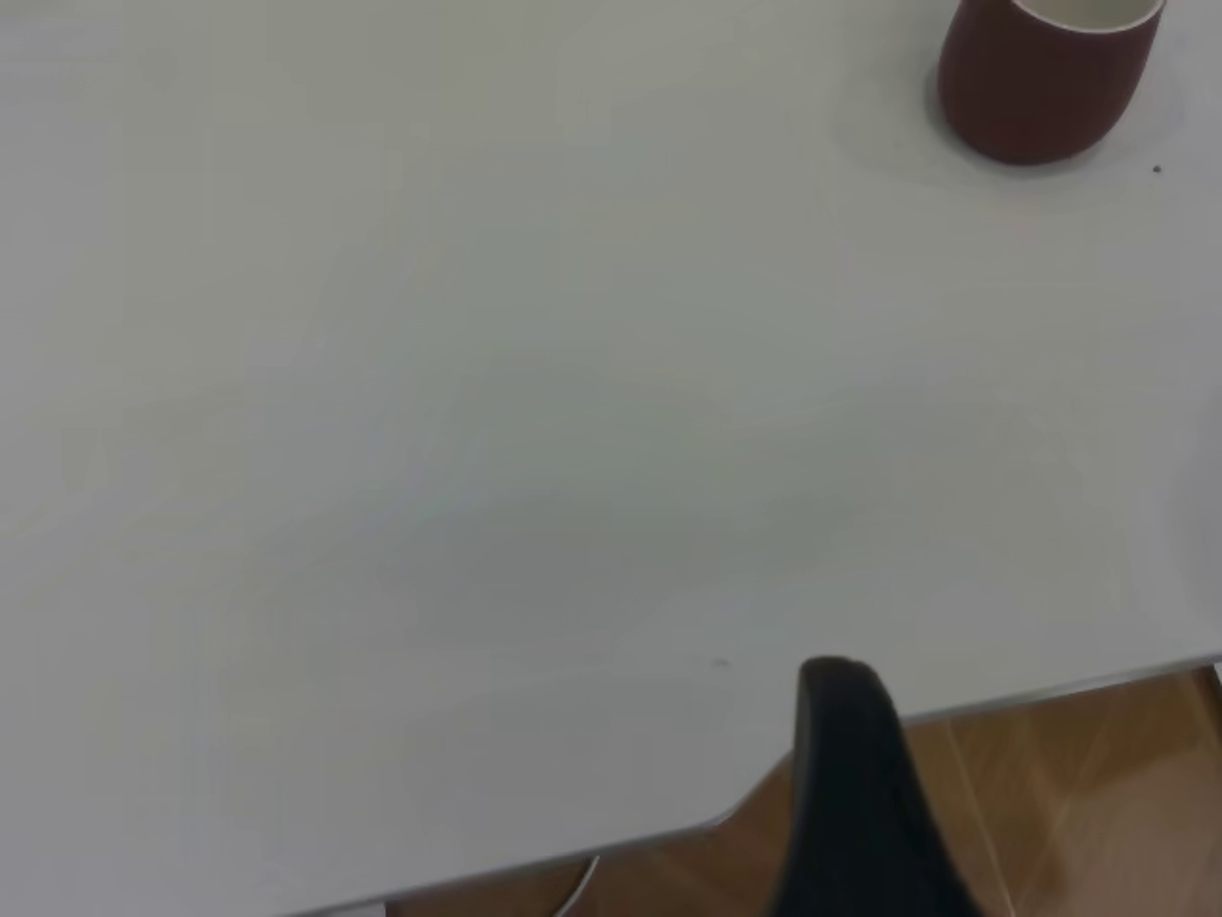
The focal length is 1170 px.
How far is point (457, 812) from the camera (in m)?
0.461
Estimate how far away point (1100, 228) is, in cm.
58.2
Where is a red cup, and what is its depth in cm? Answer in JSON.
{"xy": [1039, 75], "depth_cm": 54.2}
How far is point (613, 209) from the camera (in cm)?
58.6
